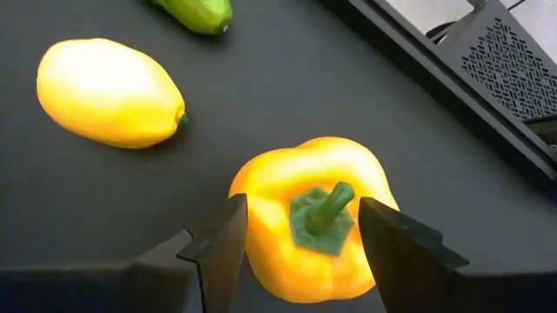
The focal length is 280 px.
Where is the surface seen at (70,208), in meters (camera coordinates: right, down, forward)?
(-0.124, 0.029, 0.164)

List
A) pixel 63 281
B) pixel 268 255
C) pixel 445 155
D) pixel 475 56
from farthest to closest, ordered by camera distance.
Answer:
1. pixel 475 56
2. pixel 445 155
3. pixel 268 255
4. pixel 63 281

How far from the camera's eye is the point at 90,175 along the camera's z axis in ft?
0.549

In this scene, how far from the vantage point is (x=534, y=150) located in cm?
21.5

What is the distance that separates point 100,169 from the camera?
16.9 cm

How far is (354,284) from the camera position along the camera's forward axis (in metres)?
0.114

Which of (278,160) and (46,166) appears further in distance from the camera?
(46,166)

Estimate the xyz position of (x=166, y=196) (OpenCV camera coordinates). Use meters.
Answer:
(-0.071, 0.024, 0.175)

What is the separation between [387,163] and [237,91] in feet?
0.391

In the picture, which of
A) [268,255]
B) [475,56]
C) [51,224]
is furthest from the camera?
[475,56]

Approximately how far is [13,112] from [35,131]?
16mm

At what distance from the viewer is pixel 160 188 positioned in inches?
6.88

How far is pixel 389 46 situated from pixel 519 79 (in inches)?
22.13

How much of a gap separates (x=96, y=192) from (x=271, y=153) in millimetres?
115

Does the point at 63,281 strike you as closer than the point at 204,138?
Yes

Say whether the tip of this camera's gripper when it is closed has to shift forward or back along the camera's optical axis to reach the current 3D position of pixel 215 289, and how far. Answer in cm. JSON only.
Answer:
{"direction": "back", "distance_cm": 4.2}

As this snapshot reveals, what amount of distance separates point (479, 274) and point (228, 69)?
0.569ft

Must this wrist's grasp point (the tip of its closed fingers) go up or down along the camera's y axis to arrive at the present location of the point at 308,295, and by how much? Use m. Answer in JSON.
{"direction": "down", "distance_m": 0.038}

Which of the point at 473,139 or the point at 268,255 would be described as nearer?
the point at 268,255

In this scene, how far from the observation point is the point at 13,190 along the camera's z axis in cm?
15.9

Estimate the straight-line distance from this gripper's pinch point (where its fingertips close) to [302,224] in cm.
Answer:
1.1

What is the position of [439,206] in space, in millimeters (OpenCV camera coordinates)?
(120, 37, 212)

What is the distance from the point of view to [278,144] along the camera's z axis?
191 millimetres

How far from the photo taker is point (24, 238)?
0.159m

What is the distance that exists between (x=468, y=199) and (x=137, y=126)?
0.773ft

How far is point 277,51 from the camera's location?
195mm

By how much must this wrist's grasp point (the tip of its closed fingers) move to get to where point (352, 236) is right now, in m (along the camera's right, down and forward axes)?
(0.019, 0.014, 0.007)
